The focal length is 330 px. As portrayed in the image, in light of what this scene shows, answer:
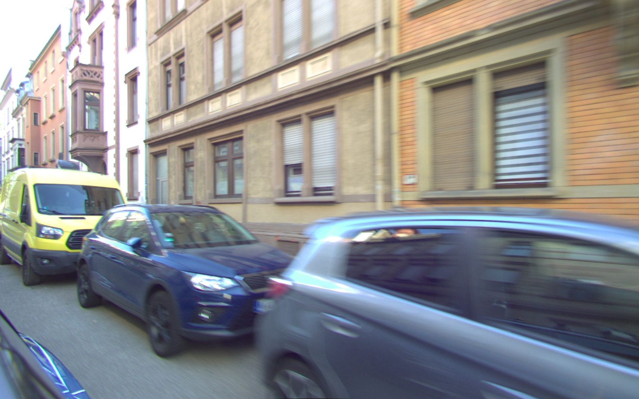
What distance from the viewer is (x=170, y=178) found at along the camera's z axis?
12440mm

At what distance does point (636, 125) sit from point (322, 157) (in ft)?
17.3

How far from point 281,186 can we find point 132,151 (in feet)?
32.7

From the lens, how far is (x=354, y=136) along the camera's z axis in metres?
7.00

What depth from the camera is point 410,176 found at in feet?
20.2

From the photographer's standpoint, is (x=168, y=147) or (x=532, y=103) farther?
(x=168, y=147)

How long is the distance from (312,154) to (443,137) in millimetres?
3132

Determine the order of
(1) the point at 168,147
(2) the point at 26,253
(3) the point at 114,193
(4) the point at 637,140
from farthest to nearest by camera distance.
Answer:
(1) the point at 168,147, (3) the point at 114,193, (2) the point at 26,253, (4) the point at 637,140

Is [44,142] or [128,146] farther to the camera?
[44,142]

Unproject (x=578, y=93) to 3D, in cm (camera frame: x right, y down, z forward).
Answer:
(365, -141, 460)

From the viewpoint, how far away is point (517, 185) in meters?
5.20

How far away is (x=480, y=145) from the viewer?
5.39 m

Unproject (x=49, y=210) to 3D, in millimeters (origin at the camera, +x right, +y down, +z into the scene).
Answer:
(-6167, 268, 7722)

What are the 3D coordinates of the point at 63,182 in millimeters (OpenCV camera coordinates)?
(-5607, -344, 7426)

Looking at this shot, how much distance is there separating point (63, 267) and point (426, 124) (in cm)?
706

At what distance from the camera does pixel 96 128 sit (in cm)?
1868

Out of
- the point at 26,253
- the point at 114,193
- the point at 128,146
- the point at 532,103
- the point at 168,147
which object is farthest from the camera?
the point at 128,146

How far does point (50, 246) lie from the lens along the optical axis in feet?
20.1

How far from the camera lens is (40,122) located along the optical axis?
91.8 feet

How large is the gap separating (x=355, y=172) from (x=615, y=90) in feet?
13.5

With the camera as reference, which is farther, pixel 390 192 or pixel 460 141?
pixel 390 192

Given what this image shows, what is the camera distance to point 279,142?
8.61 m

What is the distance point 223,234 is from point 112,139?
591 inches
